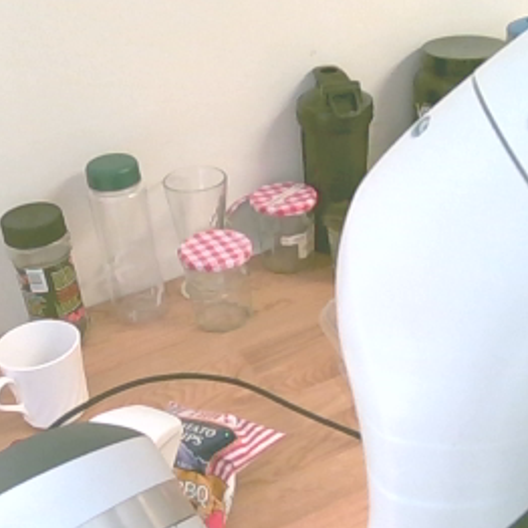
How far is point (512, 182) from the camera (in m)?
0.202
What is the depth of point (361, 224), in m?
0.237
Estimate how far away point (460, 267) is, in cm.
21.2
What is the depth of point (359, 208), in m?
0.241
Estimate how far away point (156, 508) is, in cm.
35.0
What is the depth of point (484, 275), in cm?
20.9
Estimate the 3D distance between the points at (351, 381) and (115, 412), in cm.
30.4
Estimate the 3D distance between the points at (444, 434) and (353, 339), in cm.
3.9
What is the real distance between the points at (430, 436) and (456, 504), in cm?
2.4
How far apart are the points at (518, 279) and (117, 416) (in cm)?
35.7
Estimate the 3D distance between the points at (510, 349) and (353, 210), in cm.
6.6
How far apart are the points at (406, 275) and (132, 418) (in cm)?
32.9
